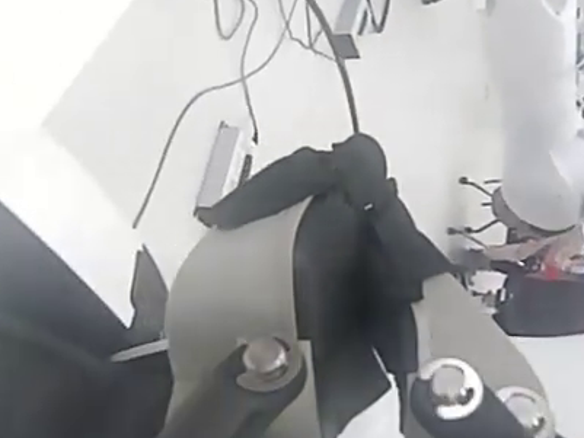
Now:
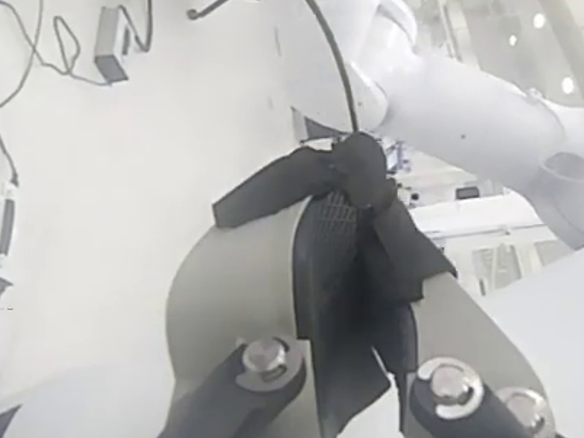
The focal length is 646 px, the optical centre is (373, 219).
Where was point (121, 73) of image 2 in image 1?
[354, 51]
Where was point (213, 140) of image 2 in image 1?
[426, 121]
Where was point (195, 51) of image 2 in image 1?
[423, 35]
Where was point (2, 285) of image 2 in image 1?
hidden
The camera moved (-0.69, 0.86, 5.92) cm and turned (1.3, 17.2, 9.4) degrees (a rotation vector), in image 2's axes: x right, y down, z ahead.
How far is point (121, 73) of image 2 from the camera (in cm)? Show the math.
In image 1: (354, 51)
Lens distortion: small
Corrected for the turn = (354, 51) rotated by (-1.3, -17.2, -9.4) degrees = (125, 79)
Shift in y = 79 - 73 = 6 px, too small to triangulate
Depth ≈ 245.2 cm
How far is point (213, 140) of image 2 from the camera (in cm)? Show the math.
In image 1: (426, 121)
Lens distortion: small
Corrected for the turn = (426, 121) rotated by (-1.3, -17.2, -9.4) degrees = (215, 143)
Shift in y = 143 - 140 = 3 px, too small to triangulate
Depth ≈ 362.3 cm
